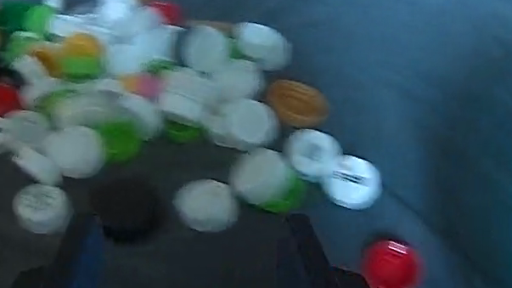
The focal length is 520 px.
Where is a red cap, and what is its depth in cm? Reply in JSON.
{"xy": [394, 266], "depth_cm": 26.5}
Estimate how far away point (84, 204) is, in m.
0.311
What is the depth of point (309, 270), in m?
0.092
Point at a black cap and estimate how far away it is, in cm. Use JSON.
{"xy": [126, 209], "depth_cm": 29.8}
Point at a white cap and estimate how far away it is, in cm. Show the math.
Location: (207, 205)
Edge pixels: (180, 219), (232, 193)
Span in the image = sqrt((232 - 180)^2 + (219 - 193)^2) = 58 px
Actual span: about 3.3 cm
Distance = focal length * actual span / span in the image = 520 * 3.3 / 58 = 29.6 cm
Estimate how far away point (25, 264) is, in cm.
28.2
